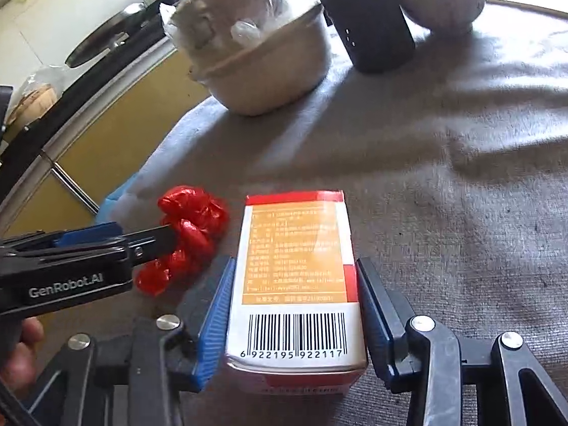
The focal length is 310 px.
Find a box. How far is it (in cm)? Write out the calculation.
Location: (294, 281)
Opposite edges: (230, 296), (358, 290)
Size in the image = √((358 − 230)² + (296 − 290)²) = 128 px
True size ≈ 4.2 cm
Distance = focal length × true size / size in the image = 310 × 4.2 / 128 = 10.2 cm
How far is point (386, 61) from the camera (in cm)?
28.4
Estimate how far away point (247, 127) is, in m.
0.340
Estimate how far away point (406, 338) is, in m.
0.072
